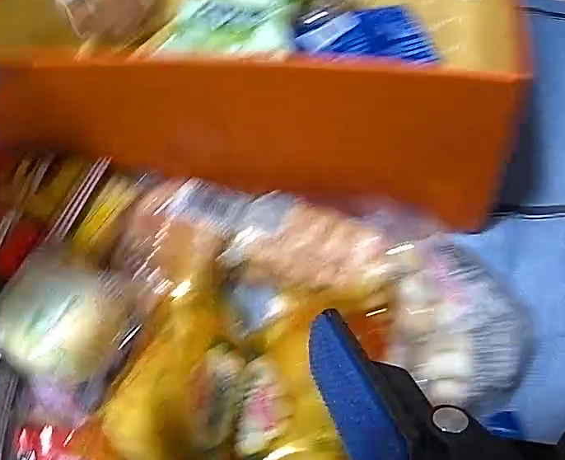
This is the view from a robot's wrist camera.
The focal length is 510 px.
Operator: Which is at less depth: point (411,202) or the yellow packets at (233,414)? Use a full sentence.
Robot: Between point (411,202) and the yellow packets at (233,414), the one that comes first in depth is the yellow packets at (233,414).
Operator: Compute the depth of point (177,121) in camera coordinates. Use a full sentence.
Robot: The distance from the camera to point (177,121) is 23 cm.
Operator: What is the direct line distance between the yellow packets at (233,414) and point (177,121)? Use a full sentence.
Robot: The straight-line distance between the yellow packets at (233,414) and point (177,121) is 13 cm.
